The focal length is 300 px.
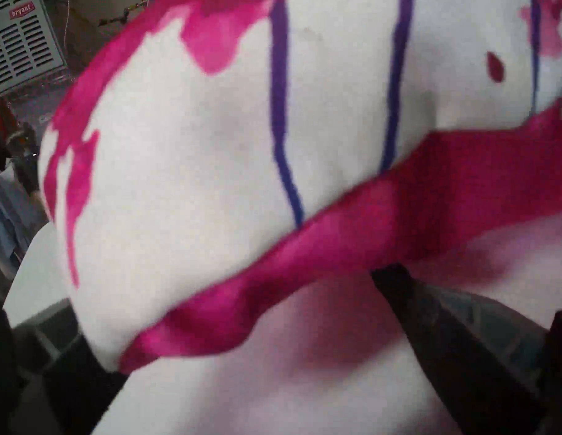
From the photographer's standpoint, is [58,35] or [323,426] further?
[58,35]

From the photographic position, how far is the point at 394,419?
0.097 m

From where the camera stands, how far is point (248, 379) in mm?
123

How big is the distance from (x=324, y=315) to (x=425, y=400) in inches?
2.18

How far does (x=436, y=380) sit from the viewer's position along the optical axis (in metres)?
0.080

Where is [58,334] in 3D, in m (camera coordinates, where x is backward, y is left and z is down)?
(-0.067, 0.054, 0.029)

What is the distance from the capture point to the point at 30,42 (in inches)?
39.22

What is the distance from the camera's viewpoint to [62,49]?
42.60 inches

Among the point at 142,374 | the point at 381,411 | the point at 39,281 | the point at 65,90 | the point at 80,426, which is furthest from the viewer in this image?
the point at 65,90

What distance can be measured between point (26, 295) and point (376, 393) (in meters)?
0.269

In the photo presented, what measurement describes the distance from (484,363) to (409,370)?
0.053m

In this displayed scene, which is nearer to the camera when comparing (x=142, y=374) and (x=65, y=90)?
(x=142, y=374)

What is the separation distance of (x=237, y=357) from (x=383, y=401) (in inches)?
2.49

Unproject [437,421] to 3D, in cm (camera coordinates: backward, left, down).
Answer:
(-9.1, -5.2, 6.9)

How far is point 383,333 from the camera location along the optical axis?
0.411 feet

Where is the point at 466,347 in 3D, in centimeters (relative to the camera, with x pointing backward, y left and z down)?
(-6.9, -4.5, 3.2)

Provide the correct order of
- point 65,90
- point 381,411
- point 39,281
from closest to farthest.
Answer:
point 381,411, point 39,281, point 65,90

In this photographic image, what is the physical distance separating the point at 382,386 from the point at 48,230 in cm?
38.1

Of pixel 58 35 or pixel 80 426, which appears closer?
pixel 80 426

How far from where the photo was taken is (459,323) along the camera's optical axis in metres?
0.072

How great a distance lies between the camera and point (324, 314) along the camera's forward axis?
5.60 inches

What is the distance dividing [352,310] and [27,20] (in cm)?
158.7

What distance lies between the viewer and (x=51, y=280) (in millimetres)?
231
